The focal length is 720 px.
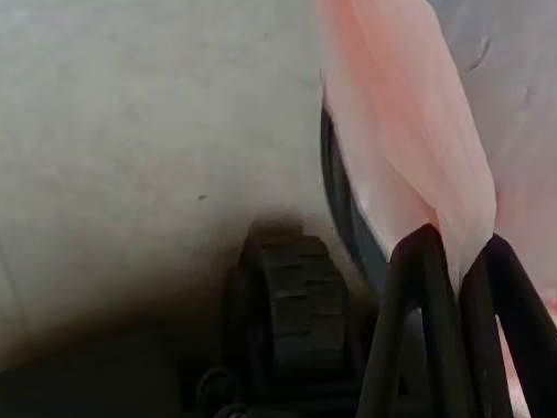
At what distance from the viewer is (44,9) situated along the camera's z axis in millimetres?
433

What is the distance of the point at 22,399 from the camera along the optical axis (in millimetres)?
550

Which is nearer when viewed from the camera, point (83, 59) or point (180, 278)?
point (83, 59)

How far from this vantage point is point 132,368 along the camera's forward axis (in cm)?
52.8

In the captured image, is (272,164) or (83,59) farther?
(272,164)

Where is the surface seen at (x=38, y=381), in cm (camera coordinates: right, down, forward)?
(-18.2, 13.3, 56.7)

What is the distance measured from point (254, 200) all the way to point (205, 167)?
51 millimetres

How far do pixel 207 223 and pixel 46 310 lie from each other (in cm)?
15.7

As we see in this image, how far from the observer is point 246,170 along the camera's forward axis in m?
0.542

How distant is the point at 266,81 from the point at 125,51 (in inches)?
3.52

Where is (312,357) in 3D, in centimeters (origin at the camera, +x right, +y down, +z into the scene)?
(2.3, 10.2, 48.2)

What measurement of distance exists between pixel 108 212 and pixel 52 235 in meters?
0.046

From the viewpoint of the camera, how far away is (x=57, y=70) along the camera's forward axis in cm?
46.0

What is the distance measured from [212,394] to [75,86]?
0.207m

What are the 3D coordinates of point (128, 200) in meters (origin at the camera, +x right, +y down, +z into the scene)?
(-0.107, -0.005, 0.545)

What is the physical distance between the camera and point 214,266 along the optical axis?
2.001 feet

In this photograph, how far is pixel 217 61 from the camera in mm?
473

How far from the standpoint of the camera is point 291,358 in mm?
480

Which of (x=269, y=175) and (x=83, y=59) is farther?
(x=269, y=175)

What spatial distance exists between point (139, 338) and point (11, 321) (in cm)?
11.7

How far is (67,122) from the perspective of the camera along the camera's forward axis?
19.23 inches
